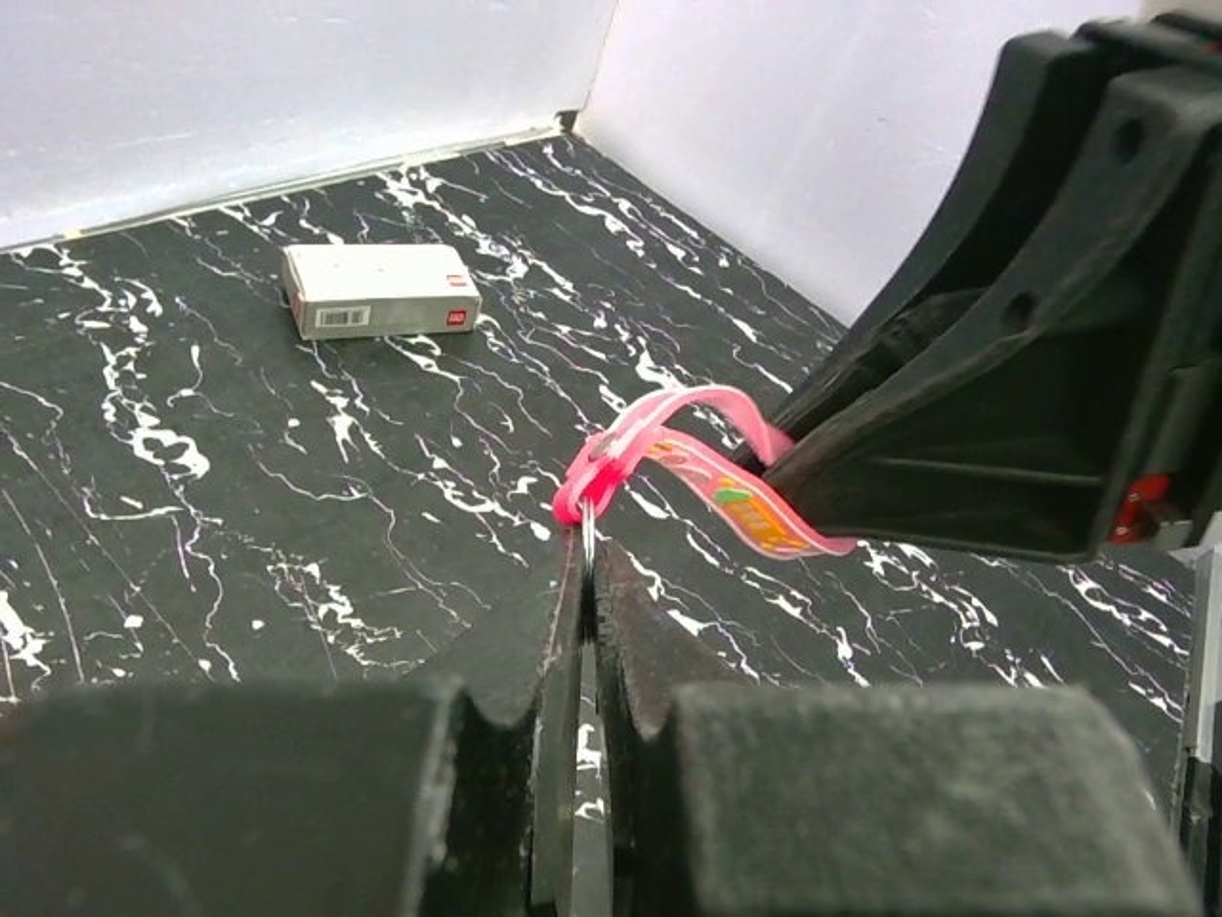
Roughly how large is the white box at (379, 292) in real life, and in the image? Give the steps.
Physical size ≈ 11.7 cm
Edge pixels: (287, 292), (478, 292)
Size in the image = 478 − 287 = 191 px
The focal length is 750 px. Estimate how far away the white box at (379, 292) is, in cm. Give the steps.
Distance = focal length × physical size / size in the image = 750 × 11.7 / 191 = 45.9 cm
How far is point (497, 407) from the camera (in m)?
0.47
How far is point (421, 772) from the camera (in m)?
0.03
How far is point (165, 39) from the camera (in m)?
0.46
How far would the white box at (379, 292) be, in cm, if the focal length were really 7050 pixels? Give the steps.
Distance = focal length × physical size / size in the image = 7050 × 11.7 / 191 = 431.9 cm
